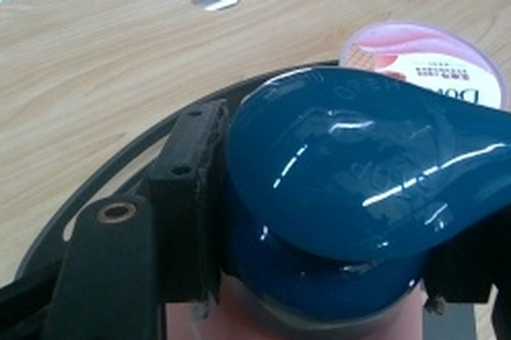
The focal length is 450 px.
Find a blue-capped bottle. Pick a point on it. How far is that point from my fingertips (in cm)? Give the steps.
Where the fingertips would meet: at (308, 153), depth ≈ 11.4 cm
Blue-capped bottle: at (349, 176), depth ≈ 6.8 cm
Ahead = object depth - fingertip depth = 6.8 - 11.4 = -4.6 cm
Right of the fingertips ≈ 0.2 cm
Down from the fingertips ≈ 0.0 cm
Distance = √(ahead² + right² + down²) = √((-4.6)² + 0.2² + 0.0²) = 4.6 cm
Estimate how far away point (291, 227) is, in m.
0.068
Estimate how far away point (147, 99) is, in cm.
32.2
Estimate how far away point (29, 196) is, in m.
0.265
